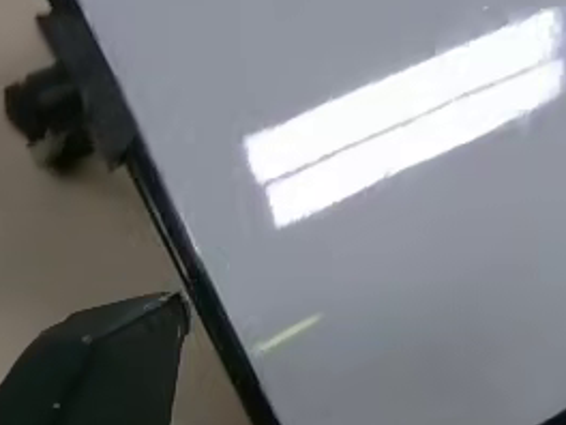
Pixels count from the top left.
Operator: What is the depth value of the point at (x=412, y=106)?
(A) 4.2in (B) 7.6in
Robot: B
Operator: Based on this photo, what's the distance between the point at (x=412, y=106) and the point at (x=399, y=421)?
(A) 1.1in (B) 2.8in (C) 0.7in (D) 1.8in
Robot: B
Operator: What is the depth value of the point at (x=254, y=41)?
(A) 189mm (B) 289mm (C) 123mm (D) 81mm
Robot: A
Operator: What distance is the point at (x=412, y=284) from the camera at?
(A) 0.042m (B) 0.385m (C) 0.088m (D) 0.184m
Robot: D
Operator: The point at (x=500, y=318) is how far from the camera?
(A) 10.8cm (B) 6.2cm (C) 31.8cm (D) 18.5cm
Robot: D
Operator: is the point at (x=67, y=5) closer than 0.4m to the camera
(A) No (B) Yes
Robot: B
